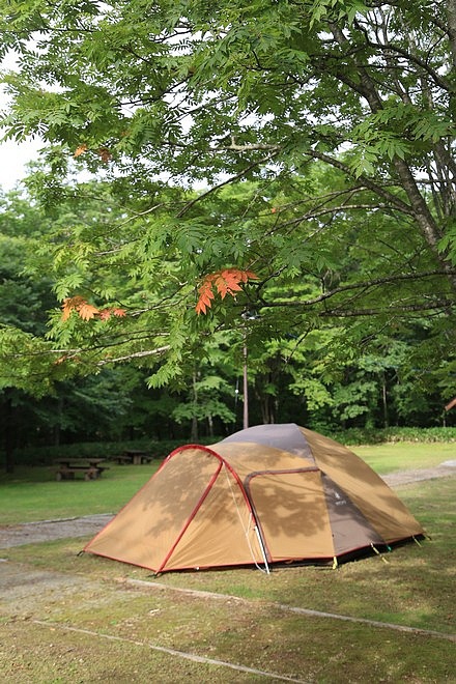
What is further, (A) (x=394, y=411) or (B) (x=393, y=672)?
(A) (x=394, y=411)

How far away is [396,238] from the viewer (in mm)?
7500

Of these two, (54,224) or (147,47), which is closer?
(147,47)

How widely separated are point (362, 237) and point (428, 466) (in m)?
16.9

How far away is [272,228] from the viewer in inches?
246

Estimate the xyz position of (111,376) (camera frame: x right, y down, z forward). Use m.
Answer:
(-4.56, 1.36, 25.69)

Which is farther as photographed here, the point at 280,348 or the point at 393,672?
the point at 280,348

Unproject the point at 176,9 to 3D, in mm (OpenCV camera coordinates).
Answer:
(-378, -2446, 4832)

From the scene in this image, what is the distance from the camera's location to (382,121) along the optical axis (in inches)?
175

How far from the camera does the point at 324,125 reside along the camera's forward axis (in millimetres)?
4996

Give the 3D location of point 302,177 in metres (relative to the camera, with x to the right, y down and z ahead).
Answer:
(1.01, -2.23, 8.91)

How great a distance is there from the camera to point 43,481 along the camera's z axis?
23.6 metres

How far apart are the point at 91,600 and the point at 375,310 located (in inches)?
165

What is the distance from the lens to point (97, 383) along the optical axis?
82.1 feet

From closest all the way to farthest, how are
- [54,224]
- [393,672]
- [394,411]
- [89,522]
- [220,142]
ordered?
[393,672]
[220,142]
[89,522]
[54,224]
[394,411]

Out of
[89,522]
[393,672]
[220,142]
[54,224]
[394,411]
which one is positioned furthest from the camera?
[394,411]

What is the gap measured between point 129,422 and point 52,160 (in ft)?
101

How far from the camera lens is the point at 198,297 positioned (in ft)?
14.8

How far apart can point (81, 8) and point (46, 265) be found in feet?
8.52

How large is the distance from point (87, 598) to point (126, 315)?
10.3ft

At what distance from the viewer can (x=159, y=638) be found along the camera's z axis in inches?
220

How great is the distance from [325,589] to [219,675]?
9.16 ft

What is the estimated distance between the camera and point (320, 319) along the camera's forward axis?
232 inches
